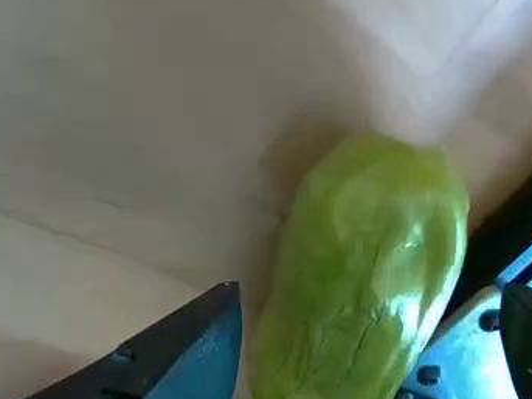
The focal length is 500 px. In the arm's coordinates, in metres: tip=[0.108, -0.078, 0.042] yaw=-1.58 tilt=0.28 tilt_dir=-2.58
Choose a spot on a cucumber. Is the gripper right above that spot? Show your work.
Cucumber: at (371, 292)
Spot straight below the gripper: (376, 294)
Gap right in the picture ≈ -0.001 m
Gap up in the picture ≈ 0.000 m
Picture right, in the arm's axes = (cos(yaw), sin(yaw)) = (cos(-1.58), sin(-1.58)) = (-0.009, -1.000)
Picture up, in the arm's axes = (-sin(yaw), cos(yaw)) = (1.000, -0.009)
Move = gap right * picture right + gap up * picture up = -0.001 * (-0.009, -1.000) + 0.000 * (1.000, -0.009) = (0.000, 0.001) m
Target = tip + move = (0.108, -0.078) + (0.000, 0.001) = (0.108, -0.077) m
Distance to move = sqrt(0.000^2 + 0.001^2) = 0.001 m
Lined up (within 0.02 m)? 0.001 < 0.02, so yes
